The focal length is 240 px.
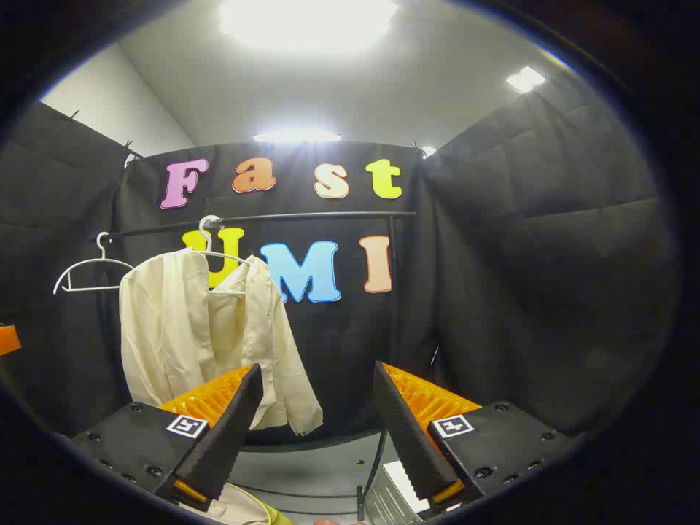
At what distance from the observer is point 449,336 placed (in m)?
0.940

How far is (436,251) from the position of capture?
1.117 metres

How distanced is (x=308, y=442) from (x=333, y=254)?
3.831 ft

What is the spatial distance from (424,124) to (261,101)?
6.529 ft

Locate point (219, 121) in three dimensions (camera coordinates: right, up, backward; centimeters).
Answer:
(-143.7, 191.2, -191.9)

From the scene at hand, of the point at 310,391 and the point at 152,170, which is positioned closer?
the point at 310,391

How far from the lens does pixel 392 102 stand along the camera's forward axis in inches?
79.63

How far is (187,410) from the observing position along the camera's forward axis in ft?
0.213

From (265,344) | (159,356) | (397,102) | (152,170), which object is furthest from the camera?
(397,102)

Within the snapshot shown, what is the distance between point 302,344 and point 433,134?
320.2 centimetres

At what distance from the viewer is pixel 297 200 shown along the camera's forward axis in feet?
3.446

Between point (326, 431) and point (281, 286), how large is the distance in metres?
0.924

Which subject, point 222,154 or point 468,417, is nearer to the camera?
point 468,417

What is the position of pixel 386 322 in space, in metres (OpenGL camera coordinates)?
(0.179, -0.319, -1.056)

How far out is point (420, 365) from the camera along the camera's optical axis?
1.069 m

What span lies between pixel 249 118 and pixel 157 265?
8.711 ft

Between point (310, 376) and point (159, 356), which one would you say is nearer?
point (159, 356)

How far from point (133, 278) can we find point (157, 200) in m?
0.899

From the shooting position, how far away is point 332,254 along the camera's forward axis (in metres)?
1.027

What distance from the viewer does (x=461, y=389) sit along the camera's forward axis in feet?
2.513

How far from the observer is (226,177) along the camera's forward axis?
3.215ft

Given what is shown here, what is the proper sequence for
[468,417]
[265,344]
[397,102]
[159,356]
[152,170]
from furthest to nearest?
[397,102], [152,170], [265,344], [159,356], [468,417]

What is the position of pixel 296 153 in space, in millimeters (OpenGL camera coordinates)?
(-269, 669, -1101)
